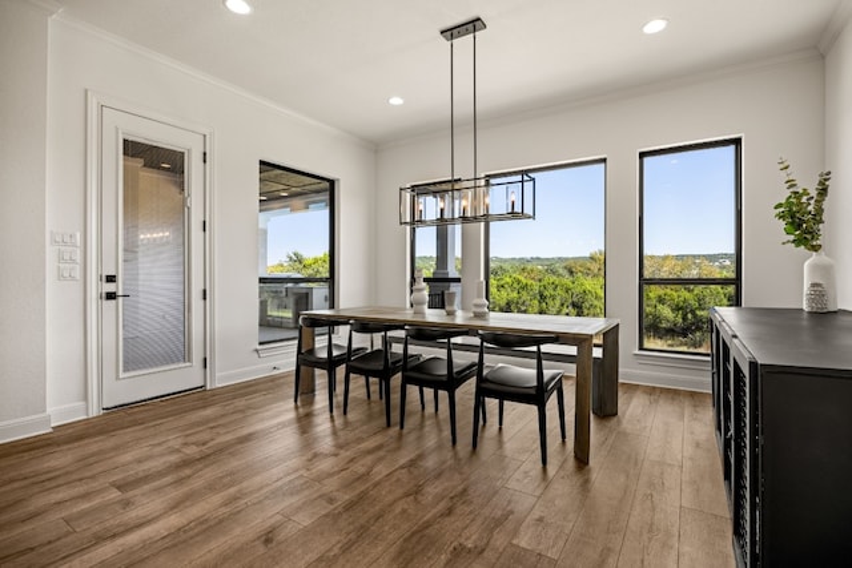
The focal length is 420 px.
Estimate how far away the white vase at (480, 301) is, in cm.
347.3
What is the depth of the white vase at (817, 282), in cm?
252.3
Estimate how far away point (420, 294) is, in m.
3.802
